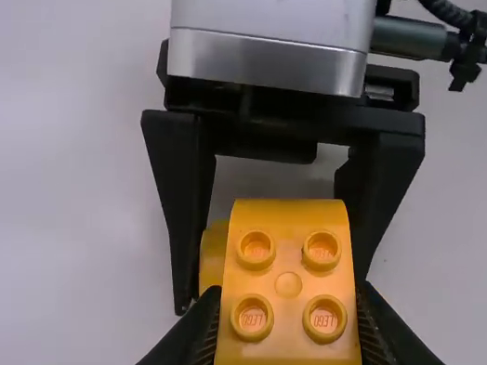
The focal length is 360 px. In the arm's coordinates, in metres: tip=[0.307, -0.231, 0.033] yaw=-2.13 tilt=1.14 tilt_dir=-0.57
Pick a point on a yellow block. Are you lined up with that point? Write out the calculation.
Yellow block: pixel (288, 355)
Where the gripper would land if lowered vertically: (288, 304)
Offset right in the picture ≈ 0.000 m
Offset up in the picture ≈ -0.014 m
Picture right, in the arm's axes = (cos(yaw), sin(yaw)) = (cos(-2.13), sin(-2.13)) = (-0.531, -0.848)
Picture up, in the arm's axes = (-sin(yaw), cos(yaw)) = (0.848, -0.531)
Move = offset right · picture right + offset up · picture up = 0.000 · (-0.531, -0.848) + (-0.014) · (0.848, -0.531) = (-0.012, 0.007) m
Goal = tip + move = (0.307, -0.231) + (-0.012, 0.007) = (0.295, -0.224) m
Distance to move = √((-0.012)² + 0.007²) = 0.014 m
Lined up (within 0.02 m)? 0.014 < 0.02, so yes
